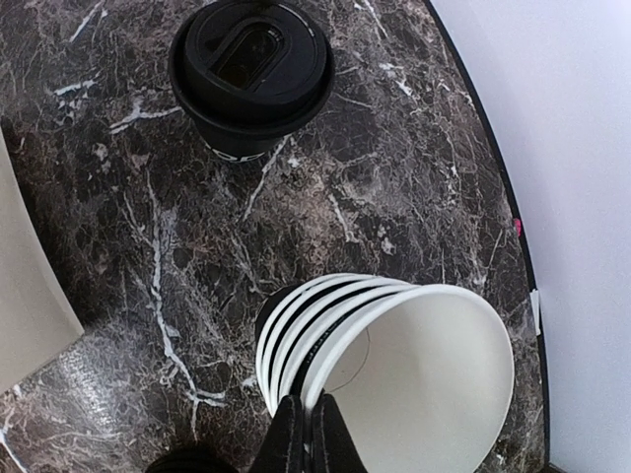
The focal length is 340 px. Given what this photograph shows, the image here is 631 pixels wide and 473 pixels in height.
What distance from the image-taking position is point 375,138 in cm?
29.2

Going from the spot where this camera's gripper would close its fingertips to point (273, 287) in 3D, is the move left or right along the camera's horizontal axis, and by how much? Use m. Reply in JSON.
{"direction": "left", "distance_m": 0.026}

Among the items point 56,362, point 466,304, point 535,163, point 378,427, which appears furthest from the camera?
point 535,163

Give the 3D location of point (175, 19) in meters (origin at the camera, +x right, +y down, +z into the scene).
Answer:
(-0.119, -0.199, 0.249)

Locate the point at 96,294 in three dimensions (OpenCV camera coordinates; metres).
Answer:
(-0.165, 0.045, 0.228)

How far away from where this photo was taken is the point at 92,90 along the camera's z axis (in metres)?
0.23

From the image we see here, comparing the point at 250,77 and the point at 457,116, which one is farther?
the point at 457,116

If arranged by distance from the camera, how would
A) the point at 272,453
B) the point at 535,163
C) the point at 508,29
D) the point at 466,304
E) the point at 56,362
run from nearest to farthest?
the point at 272,453 → the point at 466,304 → the point at 56,362 → the point at 508,29 → the point at 535,163

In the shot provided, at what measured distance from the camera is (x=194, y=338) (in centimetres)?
24.7

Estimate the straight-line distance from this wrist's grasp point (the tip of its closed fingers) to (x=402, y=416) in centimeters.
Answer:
6.8

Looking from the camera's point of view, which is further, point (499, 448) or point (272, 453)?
point (499, 448)

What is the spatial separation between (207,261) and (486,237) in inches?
10.87

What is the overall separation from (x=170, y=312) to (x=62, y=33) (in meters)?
0.28

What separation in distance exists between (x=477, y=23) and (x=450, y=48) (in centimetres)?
4.7

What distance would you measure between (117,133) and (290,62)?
0.17 m

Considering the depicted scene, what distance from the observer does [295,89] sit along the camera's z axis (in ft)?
0.49

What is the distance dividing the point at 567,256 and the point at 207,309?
38.1cm

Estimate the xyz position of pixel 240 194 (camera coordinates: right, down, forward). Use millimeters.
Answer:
(-52, -33, 261)

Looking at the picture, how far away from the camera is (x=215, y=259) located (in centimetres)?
25.4

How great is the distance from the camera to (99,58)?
0.757ft

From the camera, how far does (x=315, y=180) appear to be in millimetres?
277

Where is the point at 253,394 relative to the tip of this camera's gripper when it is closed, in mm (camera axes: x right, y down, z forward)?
(-44, 78, 164)

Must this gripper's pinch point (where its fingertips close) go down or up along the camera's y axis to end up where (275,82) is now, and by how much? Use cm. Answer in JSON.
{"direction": "up", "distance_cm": 12.5}

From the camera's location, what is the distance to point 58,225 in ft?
0.73

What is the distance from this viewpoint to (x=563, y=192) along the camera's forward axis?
28.7cm

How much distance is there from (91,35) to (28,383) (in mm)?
316

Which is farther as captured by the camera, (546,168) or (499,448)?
(499,448)
